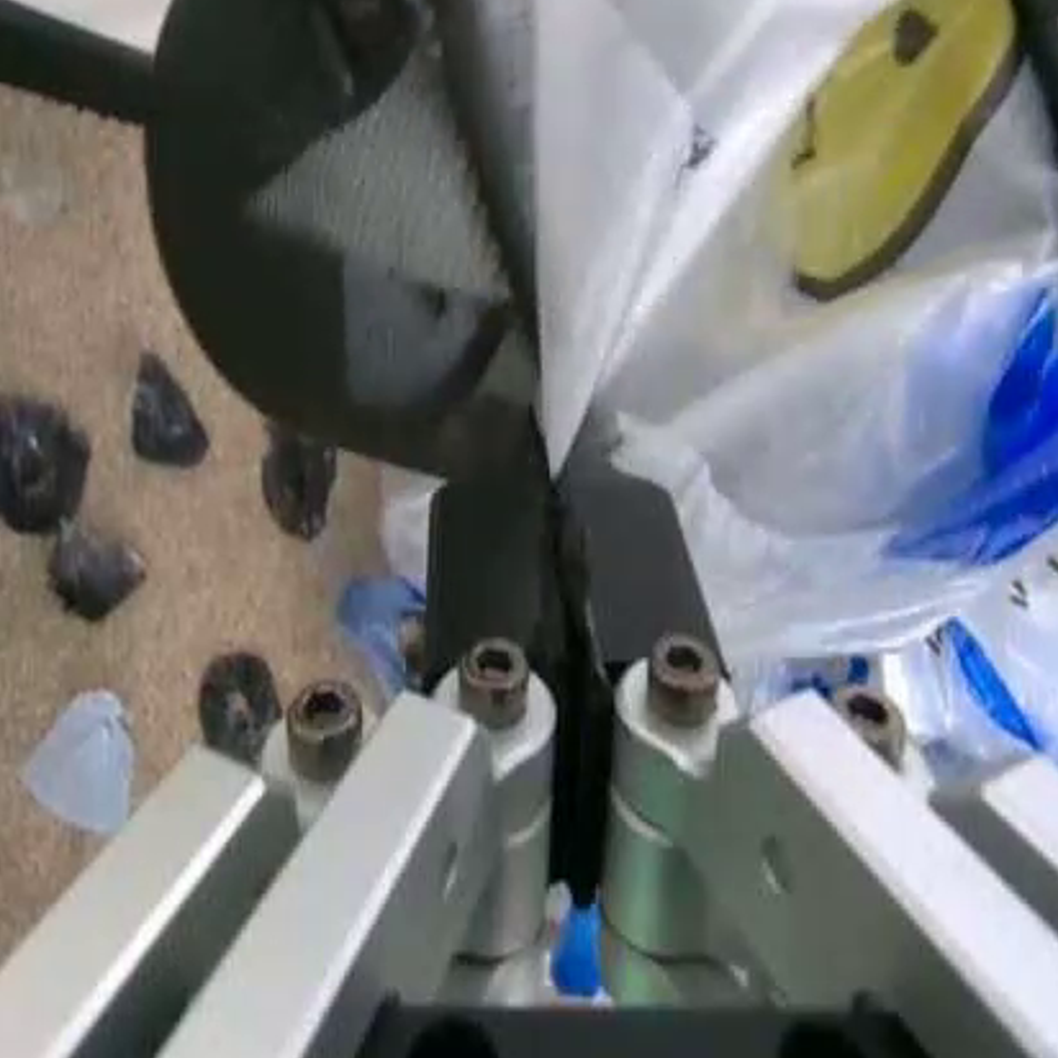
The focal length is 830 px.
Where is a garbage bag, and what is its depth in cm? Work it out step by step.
Position in the image: (83, 766)
Opposite edges: (30, 755), (132, 765)
Apparent span = sqrt((132 - 30)**2 + (765 - 755)**2) = 102 px
Actual span ~ 5.0 cm
Distance = focal length * actual span / apparent span = 830 * 5.0 / 102 = 40.7 cm
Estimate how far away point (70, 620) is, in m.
0.44
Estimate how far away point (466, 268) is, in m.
0.13
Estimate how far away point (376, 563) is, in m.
0.60
